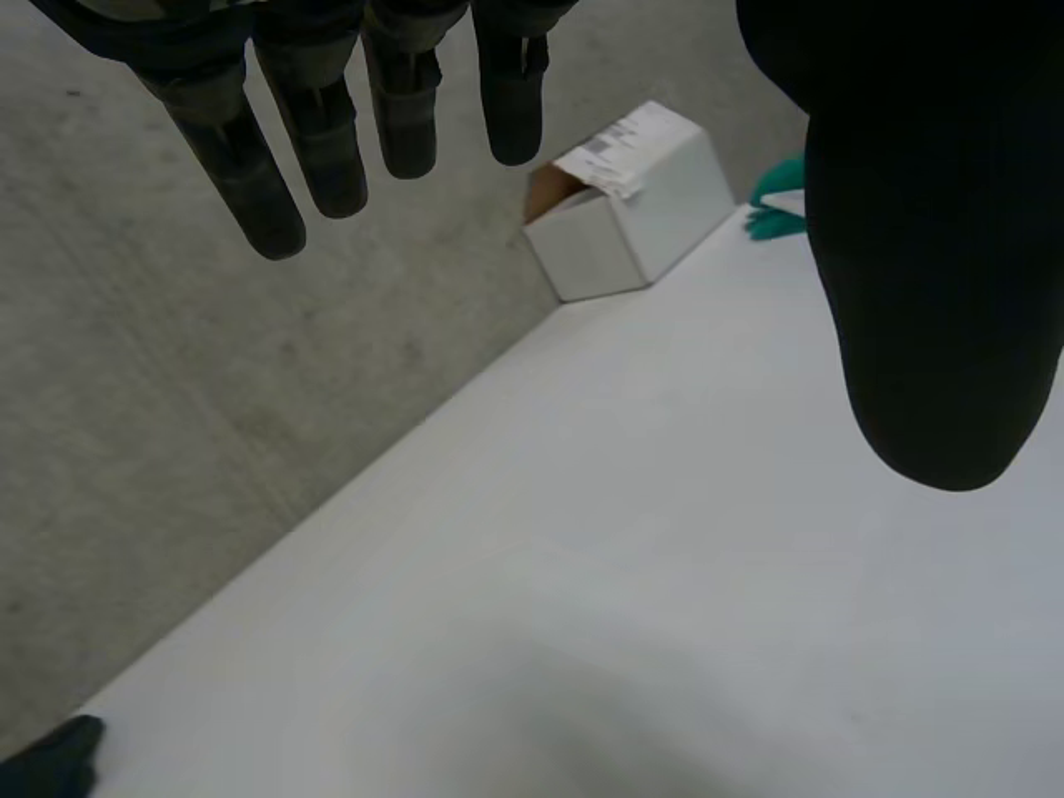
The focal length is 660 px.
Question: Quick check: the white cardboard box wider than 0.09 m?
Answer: yes

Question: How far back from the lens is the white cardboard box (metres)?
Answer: 0.720 m

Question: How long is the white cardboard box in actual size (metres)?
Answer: 0.250 m

